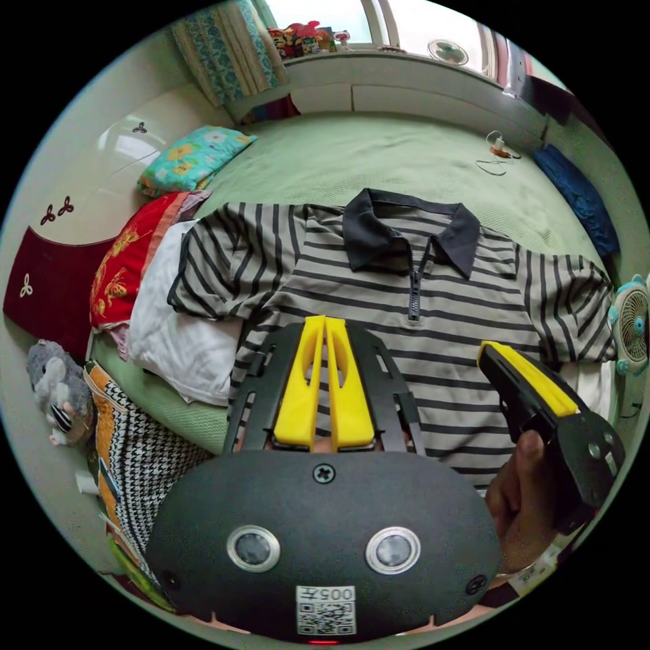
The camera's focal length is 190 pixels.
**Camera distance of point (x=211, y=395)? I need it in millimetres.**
378 mm

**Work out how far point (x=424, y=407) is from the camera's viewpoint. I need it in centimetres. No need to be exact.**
31 cm

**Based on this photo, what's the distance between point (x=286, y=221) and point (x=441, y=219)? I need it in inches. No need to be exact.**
16 in

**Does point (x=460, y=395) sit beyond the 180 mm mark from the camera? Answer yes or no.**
Yes

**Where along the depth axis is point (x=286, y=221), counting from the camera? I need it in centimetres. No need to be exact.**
45 cm

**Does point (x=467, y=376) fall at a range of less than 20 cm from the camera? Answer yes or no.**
No

